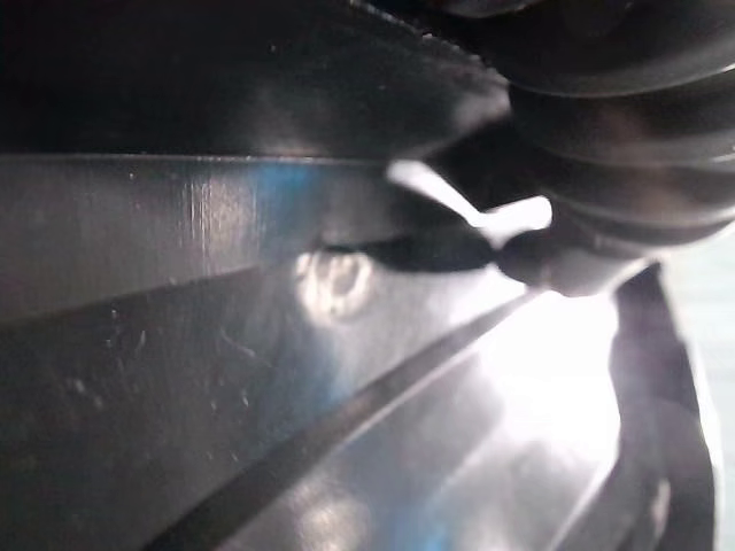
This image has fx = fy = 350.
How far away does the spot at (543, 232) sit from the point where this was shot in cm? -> 9.2 cm.
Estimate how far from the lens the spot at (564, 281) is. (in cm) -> 9.3 cm.
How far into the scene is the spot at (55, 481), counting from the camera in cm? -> 6.0 cm.
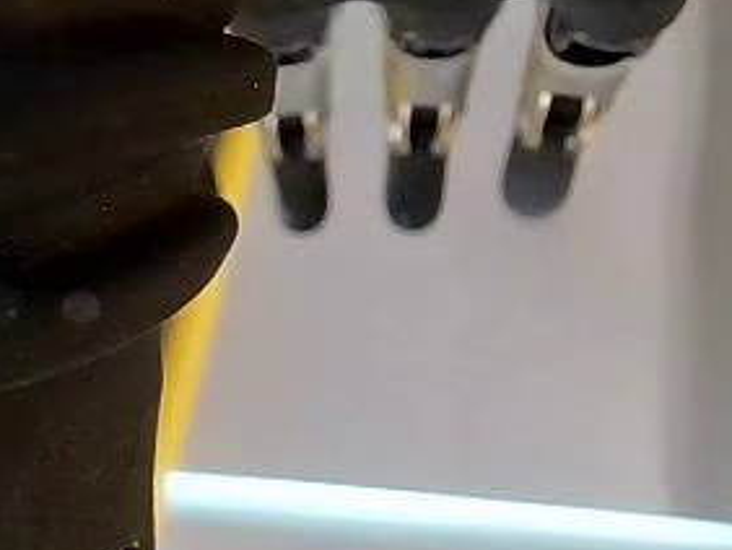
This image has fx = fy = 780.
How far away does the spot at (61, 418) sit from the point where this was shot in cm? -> 7.3 cm.
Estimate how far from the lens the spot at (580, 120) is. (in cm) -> 16.6 cm.
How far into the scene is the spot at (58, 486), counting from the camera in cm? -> 7.7 cm.
